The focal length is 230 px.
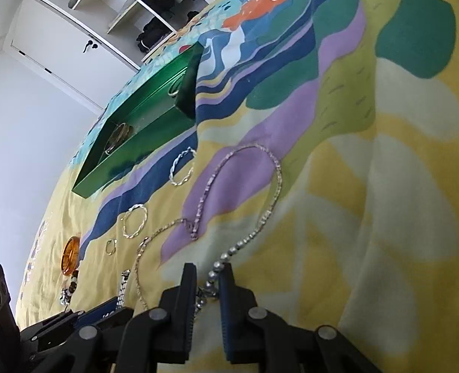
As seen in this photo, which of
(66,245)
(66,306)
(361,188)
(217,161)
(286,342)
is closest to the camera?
(286,342)

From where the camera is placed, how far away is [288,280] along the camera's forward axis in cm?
9.6

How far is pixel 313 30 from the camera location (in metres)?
0.162

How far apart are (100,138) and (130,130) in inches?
4.84

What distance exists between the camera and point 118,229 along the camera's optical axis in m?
0.240

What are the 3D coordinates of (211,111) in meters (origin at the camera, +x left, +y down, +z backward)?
(0.016, -0.070, -0.207)

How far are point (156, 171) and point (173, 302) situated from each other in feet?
0.616

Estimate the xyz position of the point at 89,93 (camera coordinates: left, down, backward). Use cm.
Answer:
(153.8, -110.5, -209.9)

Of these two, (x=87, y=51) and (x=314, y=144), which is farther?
(x=87, y=51)

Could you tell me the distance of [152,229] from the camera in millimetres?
202

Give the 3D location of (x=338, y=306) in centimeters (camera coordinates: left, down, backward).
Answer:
(-4.5, 4.7, -7.5)

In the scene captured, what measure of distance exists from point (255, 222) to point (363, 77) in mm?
102

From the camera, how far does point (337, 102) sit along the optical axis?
0.361 ft

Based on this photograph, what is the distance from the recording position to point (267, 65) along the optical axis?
19.1cm

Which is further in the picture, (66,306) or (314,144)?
(66,306)

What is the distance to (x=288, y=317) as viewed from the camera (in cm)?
8.7

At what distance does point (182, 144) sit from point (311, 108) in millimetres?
146

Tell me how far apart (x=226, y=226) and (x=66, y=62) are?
104.07 inches

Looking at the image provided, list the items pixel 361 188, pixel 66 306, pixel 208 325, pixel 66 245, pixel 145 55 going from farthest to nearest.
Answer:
pixel 145 55
pixel 66 245
pixel 66 306
pixel 208 325
pixel 361 188

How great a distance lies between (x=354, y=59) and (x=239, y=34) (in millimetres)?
219

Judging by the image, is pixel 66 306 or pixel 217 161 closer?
pixel 217 161

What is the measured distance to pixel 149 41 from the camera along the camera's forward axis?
1.428 meters

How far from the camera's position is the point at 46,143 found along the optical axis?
1.702m
